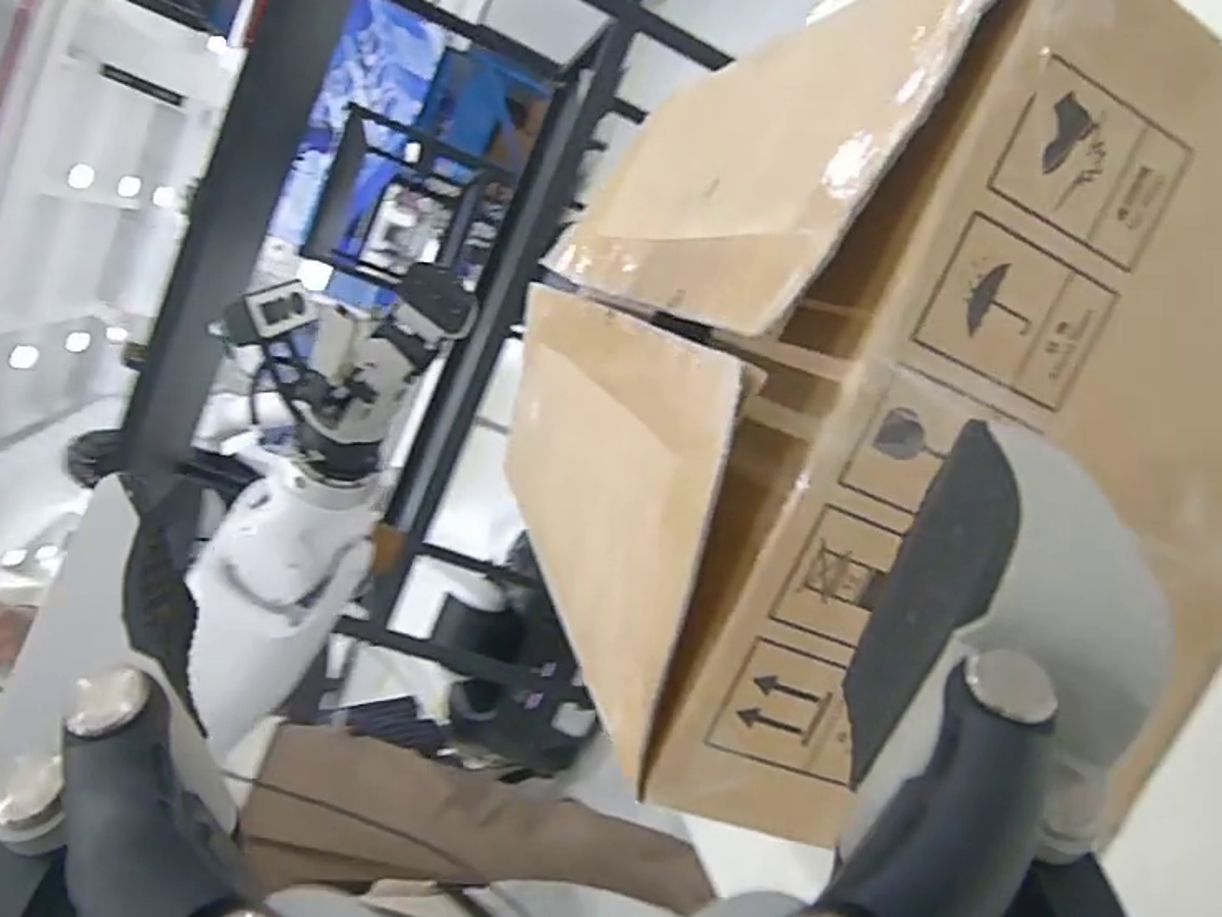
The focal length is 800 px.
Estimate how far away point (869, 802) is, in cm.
7.4
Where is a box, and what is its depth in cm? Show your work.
Pixel: (1001, 187)
Edges: (657, 801), (1188, 17)
Size in the image = √((1188 − 657)² + (801 − 17)²) = 947 px
Actual size ≈ 24.1 cm
Distance = focal length × actual size / size in the image = 800 × 24.1 / 947 = 20.4 cm
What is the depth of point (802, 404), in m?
0.211
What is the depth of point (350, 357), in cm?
53.9
